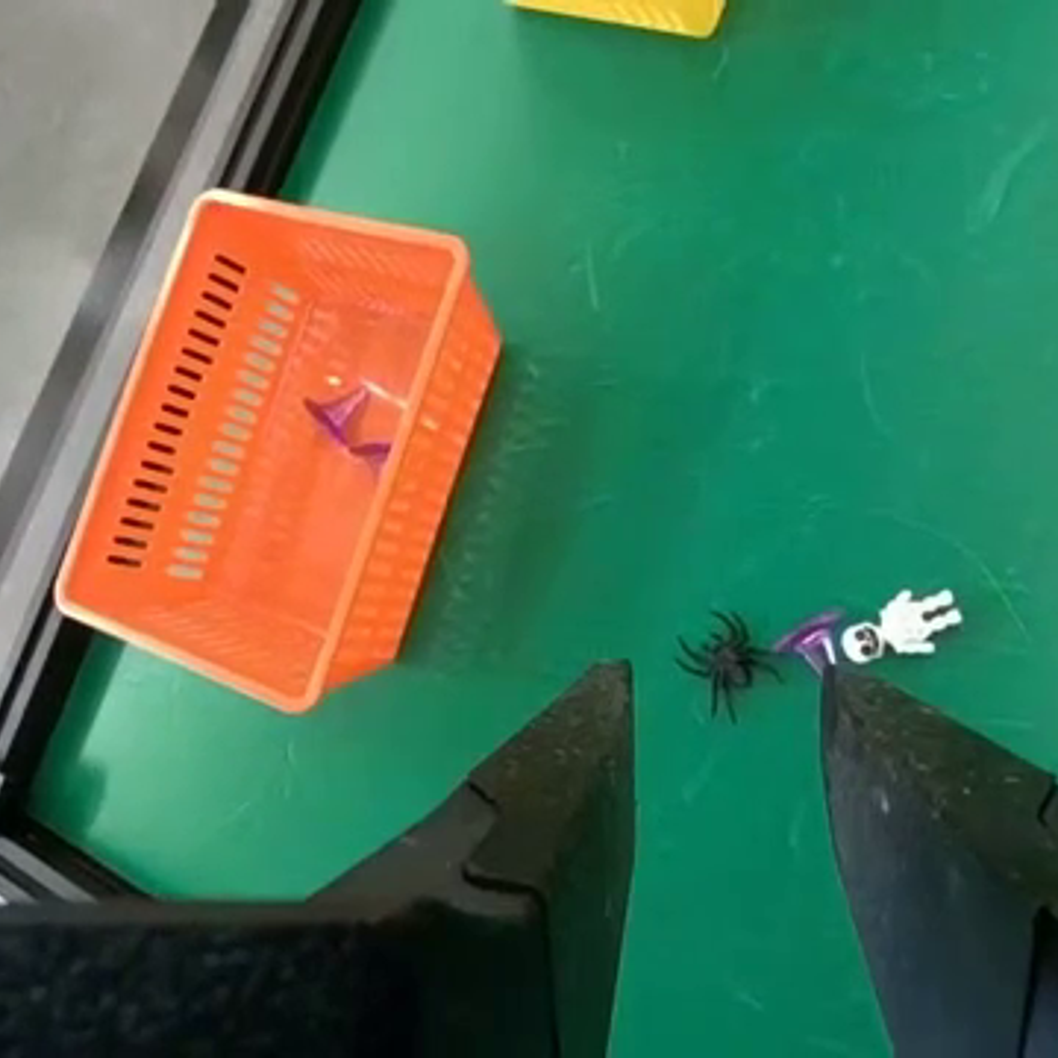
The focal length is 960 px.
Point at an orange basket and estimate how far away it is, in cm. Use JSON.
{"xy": [318, 354], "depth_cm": 36.5}
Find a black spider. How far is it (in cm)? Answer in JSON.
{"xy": [730, 659], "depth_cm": 30.1}
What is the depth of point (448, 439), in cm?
32.3
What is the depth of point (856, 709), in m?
0.092
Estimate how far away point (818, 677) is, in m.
0.294
